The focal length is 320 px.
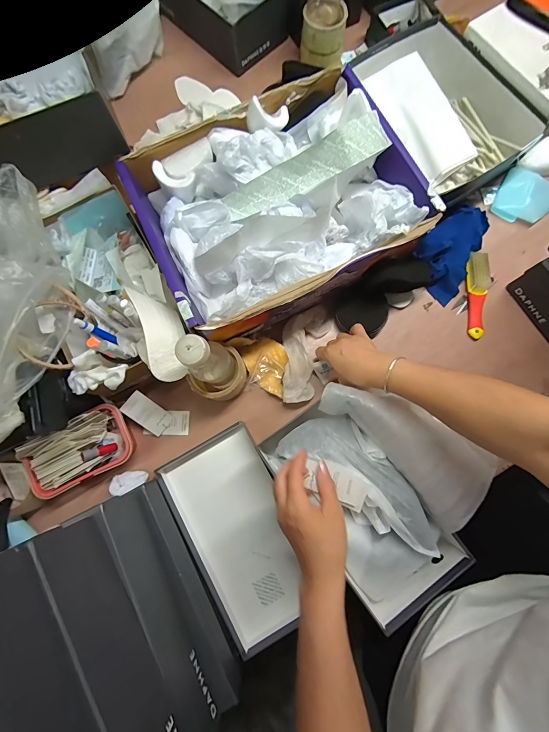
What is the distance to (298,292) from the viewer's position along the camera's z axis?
1.467 feet

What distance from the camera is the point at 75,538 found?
315 mm

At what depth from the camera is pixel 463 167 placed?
59.8cm

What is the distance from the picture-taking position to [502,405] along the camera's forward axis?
0.327m

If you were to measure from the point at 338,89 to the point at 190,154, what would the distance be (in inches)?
10.46

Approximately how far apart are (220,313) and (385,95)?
1.810 ft

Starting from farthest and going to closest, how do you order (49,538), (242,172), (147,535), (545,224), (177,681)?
(545,224)
(242,172)
(147,535)
(177,681)
(49,538)

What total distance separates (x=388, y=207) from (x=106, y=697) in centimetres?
61.8

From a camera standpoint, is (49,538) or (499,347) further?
(499,347)

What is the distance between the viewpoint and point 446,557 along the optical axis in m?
0.473

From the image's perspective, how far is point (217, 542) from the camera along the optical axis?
1.758ft

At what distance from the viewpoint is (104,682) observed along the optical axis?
0.262 m

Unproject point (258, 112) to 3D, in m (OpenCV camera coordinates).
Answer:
(-0.024, -0.388, 0.486)

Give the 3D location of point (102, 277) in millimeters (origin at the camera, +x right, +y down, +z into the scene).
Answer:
(-305, -156, 563)

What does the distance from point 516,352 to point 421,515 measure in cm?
34.4

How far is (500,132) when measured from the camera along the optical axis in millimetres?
605

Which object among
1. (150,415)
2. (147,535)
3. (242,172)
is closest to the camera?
(147,535)

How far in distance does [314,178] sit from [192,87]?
1.499 ft

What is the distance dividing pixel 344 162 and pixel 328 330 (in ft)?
0.852

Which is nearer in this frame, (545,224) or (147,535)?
(147,535)

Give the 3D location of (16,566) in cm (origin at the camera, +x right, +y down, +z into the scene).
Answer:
(-20.3, 15.8, 25.0)

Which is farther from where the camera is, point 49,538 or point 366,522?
point 366,522

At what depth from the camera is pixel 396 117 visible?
2.037 feet
